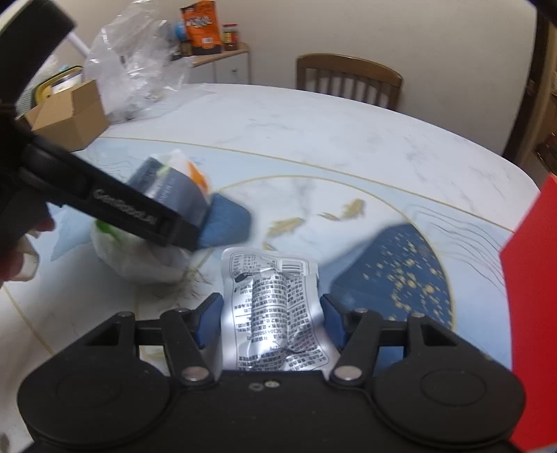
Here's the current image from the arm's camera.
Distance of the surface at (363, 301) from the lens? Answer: 6.7 inches
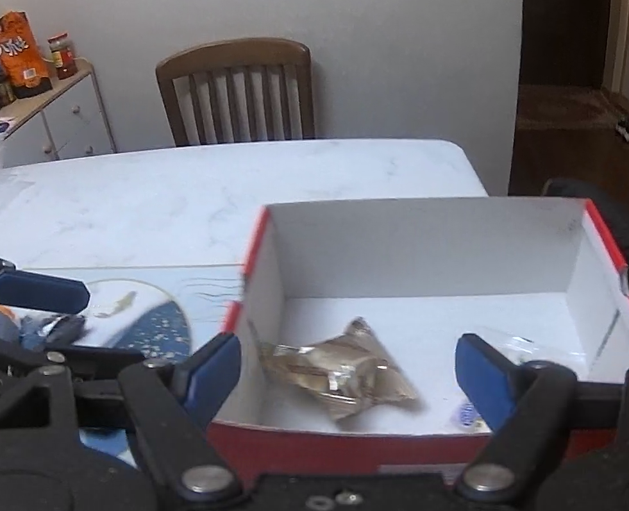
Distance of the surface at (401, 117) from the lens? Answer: 52.9 inches
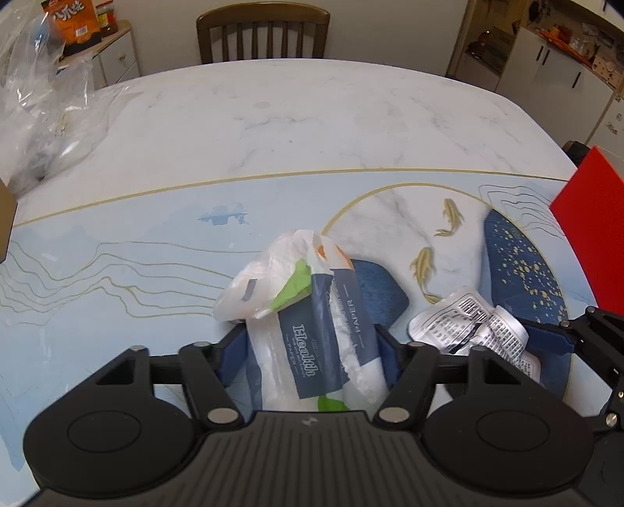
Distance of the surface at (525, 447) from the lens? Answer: 1.5 inches
